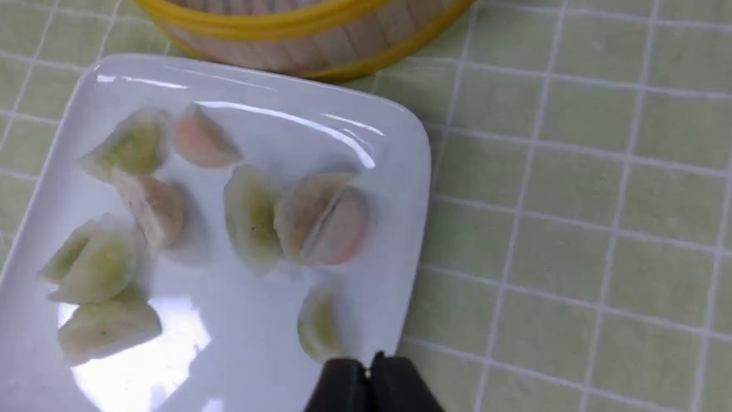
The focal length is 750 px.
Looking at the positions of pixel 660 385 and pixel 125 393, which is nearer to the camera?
pixel 660 385

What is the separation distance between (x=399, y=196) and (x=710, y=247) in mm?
153

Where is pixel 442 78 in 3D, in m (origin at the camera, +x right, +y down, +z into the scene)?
(0.043, -0.072, 0.429)

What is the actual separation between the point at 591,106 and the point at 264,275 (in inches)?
7.76

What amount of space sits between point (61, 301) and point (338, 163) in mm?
172

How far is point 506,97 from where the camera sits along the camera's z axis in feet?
1.372

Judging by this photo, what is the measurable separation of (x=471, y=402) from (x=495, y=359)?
0.024 m

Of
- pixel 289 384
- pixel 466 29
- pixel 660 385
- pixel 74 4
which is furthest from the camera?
pixel 74 4

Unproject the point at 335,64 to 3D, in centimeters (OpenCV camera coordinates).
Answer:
(-1.7, -8.0, 42.7)

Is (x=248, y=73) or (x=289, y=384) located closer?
(x=289, y=384)

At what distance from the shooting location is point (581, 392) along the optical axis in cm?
36.5

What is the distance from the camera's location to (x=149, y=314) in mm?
418

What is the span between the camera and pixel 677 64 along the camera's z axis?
401 millimetres

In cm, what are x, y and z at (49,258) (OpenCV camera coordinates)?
(-19.0, 3.1, 44.8)

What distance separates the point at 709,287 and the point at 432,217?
13.8 centimetres

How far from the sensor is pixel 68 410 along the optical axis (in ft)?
1.365

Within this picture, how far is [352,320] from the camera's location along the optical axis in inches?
15.47

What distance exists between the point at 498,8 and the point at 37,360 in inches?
13.07

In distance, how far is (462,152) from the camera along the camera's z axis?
1.359 feet

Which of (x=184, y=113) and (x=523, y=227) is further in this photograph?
(x=184, y=113)

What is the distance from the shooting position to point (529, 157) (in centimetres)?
40.5

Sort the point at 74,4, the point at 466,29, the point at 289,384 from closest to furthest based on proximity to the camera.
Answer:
the point at 289,384 → the point at 466,29 → the point at 74,4

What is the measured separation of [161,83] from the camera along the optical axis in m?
0.455
